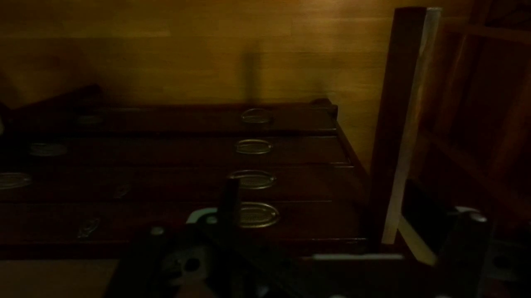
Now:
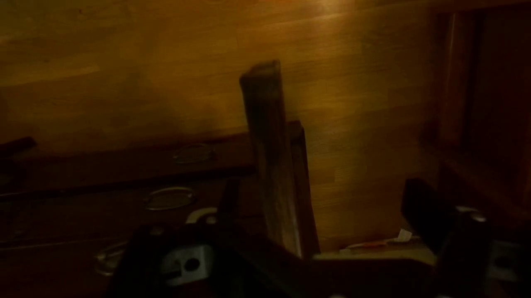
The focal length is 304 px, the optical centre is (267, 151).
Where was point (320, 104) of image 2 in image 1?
[347, 88]
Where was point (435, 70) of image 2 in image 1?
[440, 73]
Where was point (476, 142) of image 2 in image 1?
[462, 132]
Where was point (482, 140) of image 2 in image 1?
[466, 131]
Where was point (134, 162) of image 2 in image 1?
[208, 118]
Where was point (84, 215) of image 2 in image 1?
[192, 151]
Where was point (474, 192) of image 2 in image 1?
[453, 169]
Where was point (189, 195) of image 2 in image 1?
[268, 146]
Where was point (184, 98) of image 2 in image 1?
[238, 69]
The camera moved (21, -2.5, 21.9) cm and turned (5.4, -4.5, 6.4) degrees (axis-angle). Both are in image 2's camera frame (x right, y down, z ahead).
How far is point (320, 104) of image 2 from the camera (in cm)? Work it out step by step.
Same point in image 1: (347, 88)
Lens distortion: small
Corrected for the turn = (347, 88) rotated by (-5.4, 4.5, -6.4) degrees = (365, 106)
Disparity in x = 365 − 320 = 45 px
Pixels from centre = 365 − 267 = 98 px
Depth = (focal length × move right − pixels from centre × move ahead) ÷ disparity = (304 × 21 − 98 × 21.9) ÷ 45 = (6384 − 2146.2) ÷ 45 = 4237.8 ÷ 45 = 94.2 cm
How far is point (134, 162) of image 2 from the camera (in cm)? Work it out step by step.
Same point in image 1: (208, 118)
Lens distortion: small
Corrected for the turn = (208, 118) rotated by (-5.4, 4.5, -6.4) degrees = (231, 152)
Disparity in x = 231 − 134 = 97 px
Pixels from centre = 231 − 267 = -36 px
Depth = (focal length × move right − pixels from centre × move ahead) ÷ disparity = (304 × 21 − (-36) × 21.9) ÷ 97 = (6384 − (-788.4)) ÷ 97 = 7172.4 ÷ 97 = 73.9 cm
